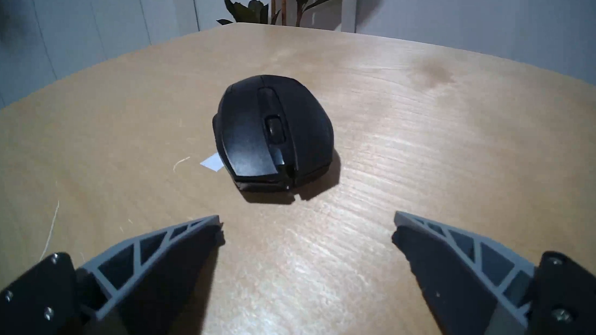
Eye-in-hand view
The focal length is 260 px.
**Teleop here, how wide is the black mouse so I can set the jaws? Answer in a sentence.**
A gripper closing on the black mouse needs an opening of about 6.2 centimeters.

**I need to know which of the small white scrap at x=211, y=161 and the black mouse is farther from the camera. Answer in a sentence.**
Of the small white scrap at x=211, y=161 and the black mouse, the more distant from the viewpoint is the small white scrap.

